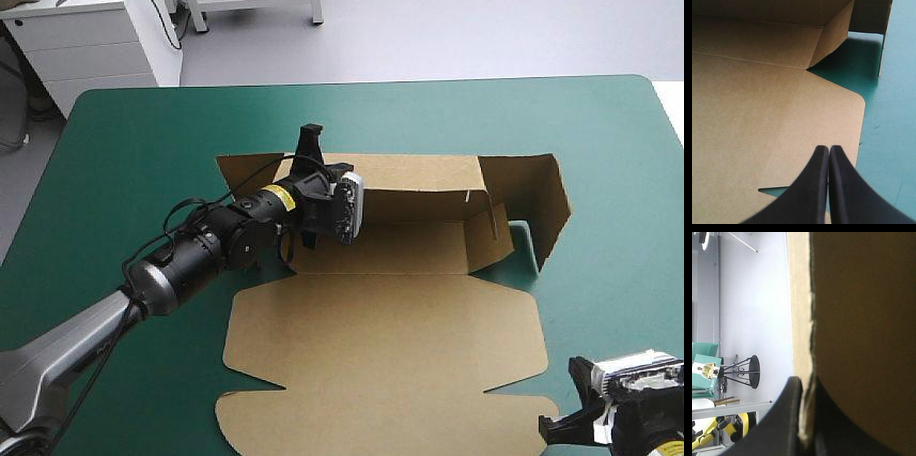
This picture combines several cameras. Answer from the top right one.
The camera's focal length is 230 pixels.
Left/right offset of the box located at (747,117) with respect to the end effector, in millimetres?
Left: 102mm
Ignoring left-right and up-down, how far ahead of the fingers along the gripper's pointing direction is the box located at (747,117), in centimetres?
Roughly 16.7cm
